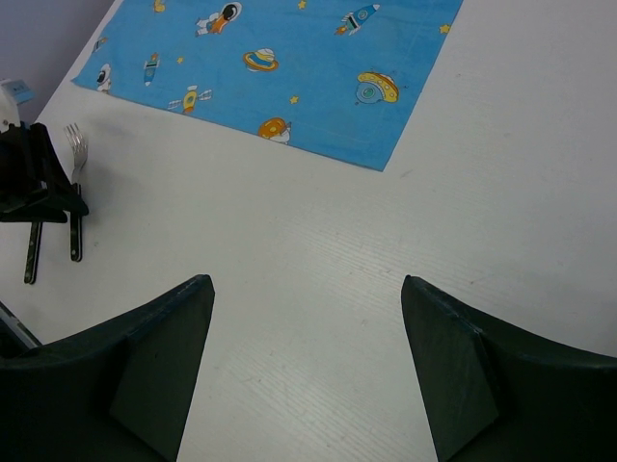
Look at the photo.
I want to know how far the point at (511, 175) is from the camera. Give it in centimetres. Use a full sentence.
The camera is separated from the point at (511, 175) by 33 cm.
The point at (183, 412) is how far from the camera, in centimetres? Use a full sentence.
The z-distance from the camera to the point at (183, 412) is 12 cm.
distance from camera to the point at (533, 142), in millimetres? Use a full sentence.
From the lens, the point at (533, 142) is about 333 mm away.
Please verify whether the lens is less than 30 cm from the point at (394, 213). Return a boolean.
False
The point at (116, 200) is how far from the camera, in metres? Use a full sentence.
The distance from the camera to the point at (116, 200) is 0.50 m.
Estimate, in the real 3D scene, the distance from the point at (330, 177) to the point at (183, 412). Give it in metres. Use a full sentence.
The vector from the point at (330, 177) to the point at (183, 412) has a length of 0.31 m.
